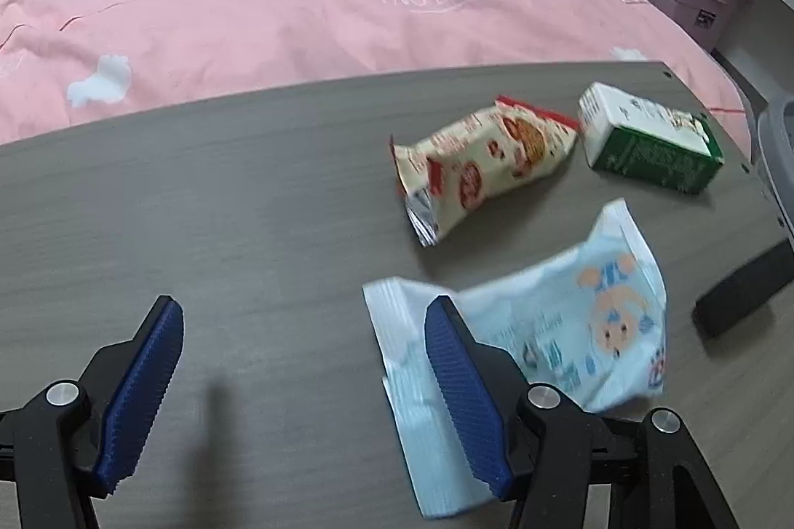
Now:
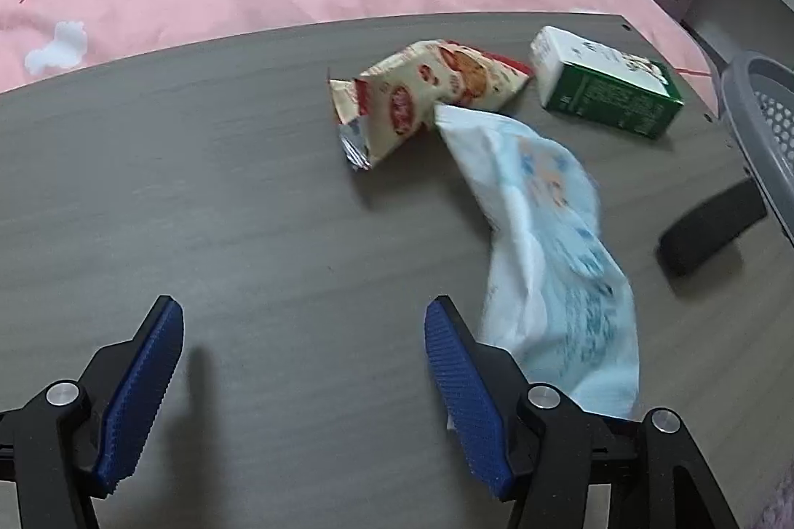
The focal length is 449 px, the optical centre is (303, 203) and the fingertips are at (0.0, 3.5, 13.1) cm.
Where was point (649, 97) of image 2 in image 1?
[692, 156]
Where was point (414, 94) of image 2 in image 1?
[482, 169]
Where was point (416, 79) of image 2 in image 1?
[485, 155]
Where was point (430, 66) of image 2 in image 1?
[497, 141]
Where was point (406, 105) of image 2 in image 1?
[474, 181]
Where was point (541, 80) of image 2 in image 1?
[589, 139]
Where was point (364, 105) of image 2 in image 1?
[438, 185]
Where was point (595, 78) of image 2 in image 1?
[642, 140]
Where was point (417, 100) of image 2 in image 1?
[484, 175]
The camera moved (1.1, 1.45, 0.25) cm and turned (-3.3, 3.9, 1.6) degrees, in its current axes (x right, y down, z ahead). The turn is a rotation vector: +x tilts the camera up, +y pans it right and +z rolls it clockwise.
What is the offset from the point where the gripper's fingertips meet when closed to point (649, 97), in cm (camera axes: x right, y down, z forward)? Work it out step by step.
Match in image 1: (692, 156)
Lens distortion: too large to triangulate
Depth by eye: about 16.9 cm
Right of the camera: about 17.2 cm
Down from the camera: about -5.3 cm
Offset = (right, down, depth) - fingertips = (17.2, -5.3, 16.9) - (0.0, 3.5, 13.1) = (17.2, -8.8, 3.8) cm
Between the fingers? no
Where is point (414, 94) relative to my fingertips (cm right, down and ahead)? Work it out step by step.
Match in image 1: (482, 169)
Lens distortion: small
Without the rotation = (482, 169) rotated by (3.3, -3.9, -1.6) degrees = (447, 139)
Parallax in y = 139 - 94 = 45 px
Pixels from centre = 139 - 203 = -64 px
Depth = (focal length * move down - pixels from centre * move ahead) / parallax = (449 * 1.45 - (-64) * 0.25) / 45 = (651.05 - (-16)) / 45 = 667.05 / 45 = 14.8 cm
Right of the camera: about 3.8 cm
Down from the camera: about -3.8 cm
Offset = (right, down, depth) - fingertips = (3.8, -3.8, 14.8) - (0.0, 3.5, 13.1) = (3.8, -7.3, 1.7) cm
Between the fingers? no
